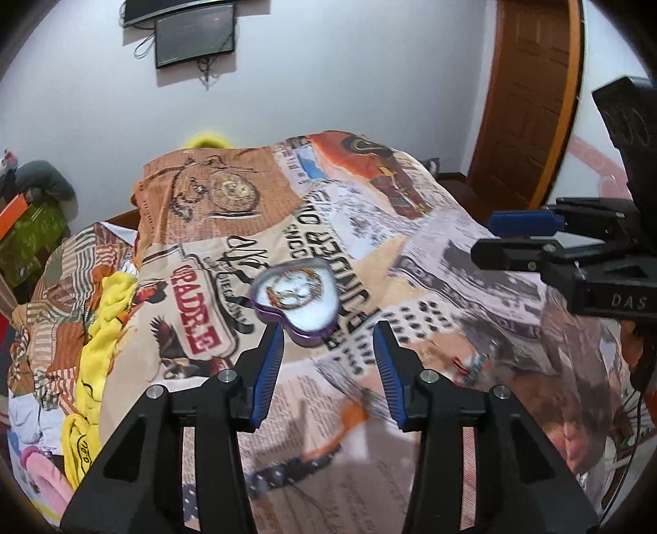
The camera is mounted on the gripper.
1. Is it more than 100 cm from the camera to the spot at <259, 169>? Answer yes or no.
No.
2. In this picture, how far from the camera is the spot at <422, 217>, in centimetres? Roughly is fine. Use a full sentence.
The spot at <422, 217> is at a depth of 44 cm.
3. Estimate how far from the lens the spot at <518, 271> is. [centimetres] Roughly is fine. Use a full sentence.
The range from the camera to the spot at <518, 271> is 10 cm.
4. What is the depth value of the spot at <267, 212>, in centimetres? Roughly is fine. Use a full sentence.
The spot at <267, 212> sits 54 cm from the camera.
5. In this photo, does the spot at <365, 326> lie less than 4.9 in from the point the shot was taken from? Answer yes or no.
No.
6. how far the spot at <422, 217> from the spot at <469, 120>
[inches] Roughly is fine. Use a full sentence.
The straight-line distance between the spot at <422, 217> and the spot at <469, 120> is 77 in.
